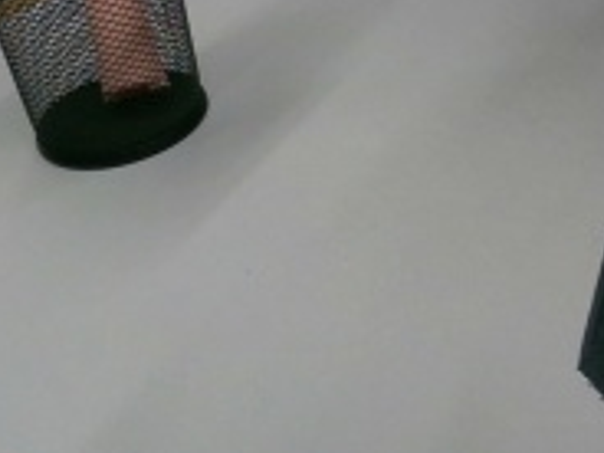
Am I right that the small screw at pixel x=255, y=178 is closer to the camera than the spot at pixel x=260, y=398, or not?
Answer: not in view
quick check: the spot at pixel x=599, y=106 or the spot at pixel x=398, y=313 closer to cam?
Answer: the spot at pixel x=398, y=313
